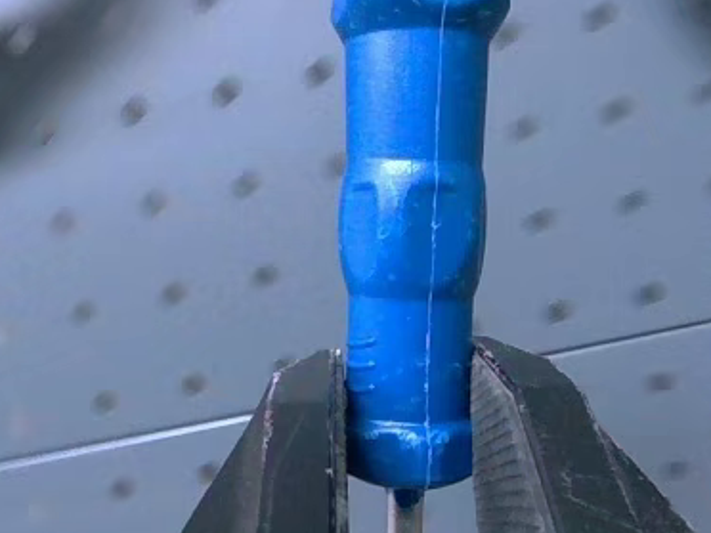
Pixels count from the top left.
Question: Does point column 2, row 469 appear closer to the camera than the blue-handled screwdriver at column 421, row 148 in this picture?
Answer: No.

Question: Q: distance between the blue-handled screwdriver at column 421, row 148 and point column 440, row 29? Use centimetres. Leave out the unit.
Answer: 1.5

Question: I want to know how far point column 440, row 29 is from the camera. Use centimetres. Leave out the unit.
Answer: 9.4

